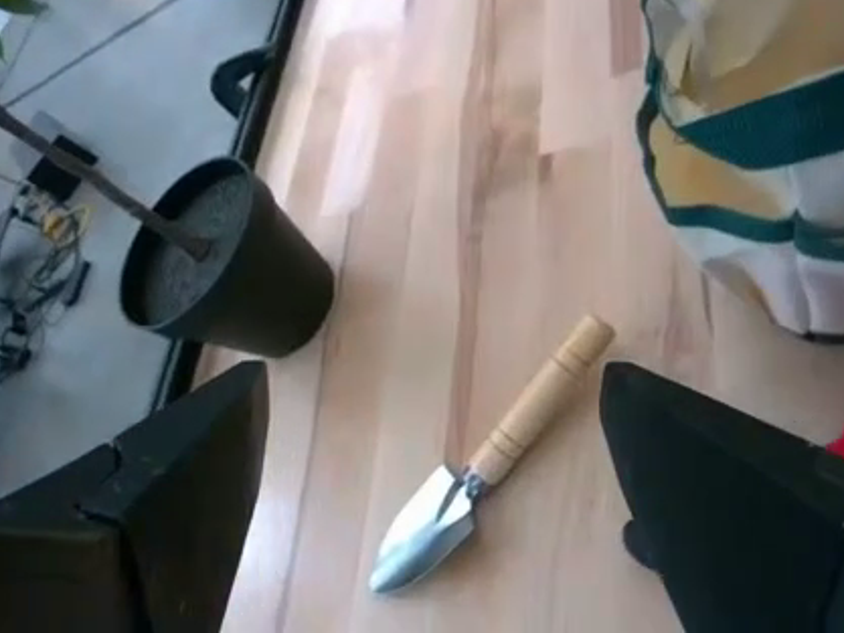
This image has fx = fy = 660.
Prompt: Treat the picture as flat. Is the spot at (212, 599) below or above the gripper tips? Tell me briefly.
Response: The spot at (212, 599) appears below the gripper tips in the picture.

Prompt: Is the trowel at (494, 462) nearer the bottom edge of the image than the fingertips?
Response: Yes.

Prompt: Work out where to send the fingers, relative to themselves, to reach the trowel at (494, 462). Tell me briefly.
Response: Travel 46 mm to the right, 140 mm down and 173 mm forward.

